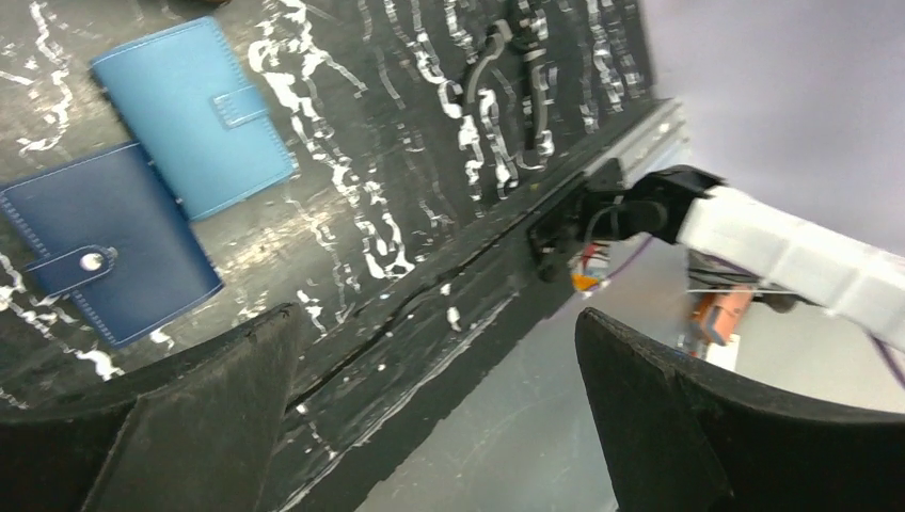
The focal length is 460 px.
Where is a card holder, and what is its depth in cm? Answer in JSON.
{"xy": [190, 104], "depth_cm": 27.5}
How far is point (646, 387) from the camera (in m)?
0.099
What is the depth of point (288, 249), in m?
0.350
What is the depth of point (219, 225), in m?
0.318
